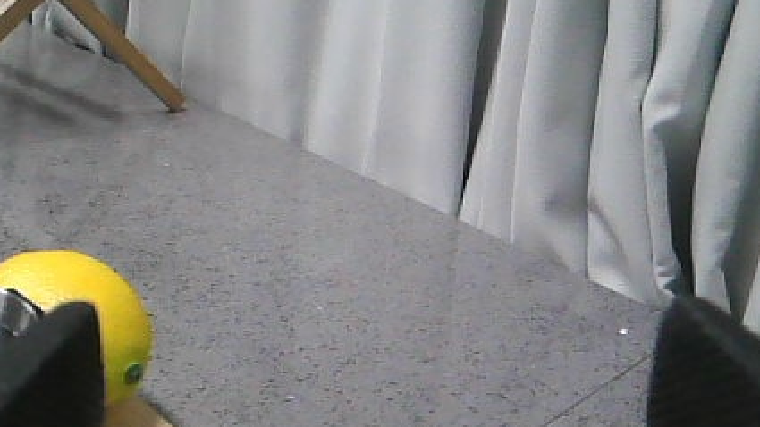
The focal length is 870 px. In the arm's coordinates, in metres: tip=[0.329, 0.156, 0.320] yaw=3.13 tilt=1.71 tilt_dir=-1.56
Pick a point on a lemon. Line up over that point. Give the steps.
Lemon: pixel (54, 277)
Spot straight below the gripper: below the image
Offset right in the image ≈ -0.128 m
Offset up in the image ≈ 0.234 m
Image right, in the arm's axes = (cos(yaw), sin(yaw)) = (cos(3.13), sin(3.13)) = (-1.000, 0.012)
Image up, in the arm's axes = (-sin(yaw), cos(yaw)) = (-0.012, -1.000)
Move = offset right × image right + offset up × image up = -0.128 × (-1.000, 0.012) + 0.234 × (-0.012, -1.000) = (0.125, -0.236) m
New position = tip + move = (0.329, 0.156) + (0.125, -0.236) = (0.454, -0.080) m
Length of the move = √(0.125² + (-0.236)²) = 0.267 m
Lined up before moving (within 0.02 m)? 0.267 ≥ 0.02, so no
